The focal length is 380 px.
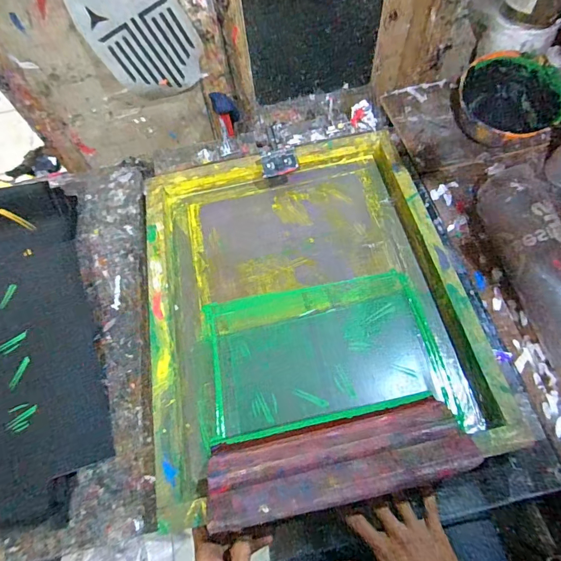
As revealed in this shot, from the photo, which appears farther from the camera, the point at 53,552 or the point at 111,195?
the point at 111,195

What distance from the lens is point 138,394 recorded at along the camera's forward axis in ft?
1.868

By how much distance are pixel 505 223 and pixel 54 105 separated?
81.7 cm

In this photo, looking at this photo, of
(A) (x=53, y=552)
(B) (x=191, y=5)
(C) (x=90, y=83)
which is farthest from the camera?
(C) (x=90, y=83)

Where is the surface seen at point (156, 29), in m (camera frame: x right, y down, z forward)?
(-0.206, -0.415, 0.630)

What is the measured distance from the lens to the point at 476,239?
0.641 m

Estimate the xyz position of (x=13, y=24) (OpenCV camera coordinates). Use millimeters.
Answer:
(-411, -396, 587)

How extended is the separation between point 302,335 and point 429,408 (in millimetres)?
195

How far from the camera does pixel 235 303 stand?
60.2cm

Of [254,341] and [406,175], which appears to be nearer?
[254,341]

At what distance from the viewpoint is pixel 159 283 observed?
0.593 metres

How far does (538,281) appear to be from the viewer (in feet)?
1.765

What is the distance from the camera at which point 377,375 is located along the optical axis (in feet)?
1.776

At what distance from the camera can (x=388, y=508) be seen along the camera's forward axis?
1.539 feet

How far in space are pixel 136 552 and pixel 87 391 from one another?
674mm

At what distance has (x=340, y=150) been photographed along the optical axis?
694mm

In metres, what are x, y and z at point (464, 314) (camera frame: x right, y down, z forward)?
(0.257, 0.047, 0.533)

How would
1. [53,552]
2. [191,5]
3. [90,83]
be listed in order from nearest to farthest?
[53,552] → [191,5] → [90,83]

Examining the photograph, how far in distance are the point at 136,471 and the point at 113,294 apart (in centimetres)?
28.3

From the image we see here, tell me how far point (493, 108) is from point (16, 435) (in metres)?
0.976

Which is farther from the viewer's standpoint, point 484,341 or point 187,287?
point 187,287

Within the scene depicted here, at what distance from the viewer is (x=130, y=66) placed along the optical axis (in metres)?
0.665

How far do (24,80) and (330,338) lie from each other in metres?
0.689
